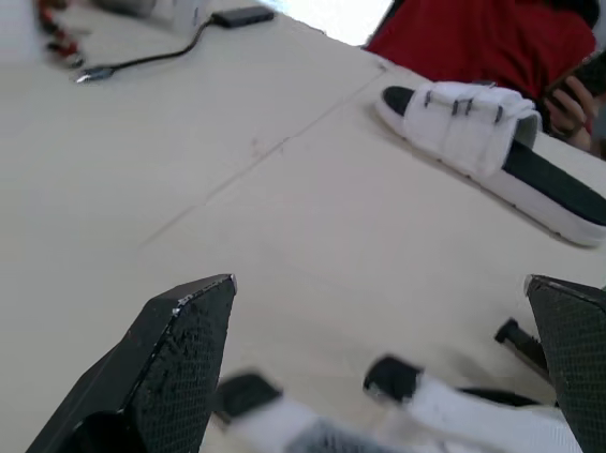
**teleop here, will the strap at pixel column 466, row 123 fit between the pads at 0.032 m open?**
No

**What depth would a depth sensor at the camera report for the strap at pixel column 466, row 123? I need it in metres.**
~0.382 m

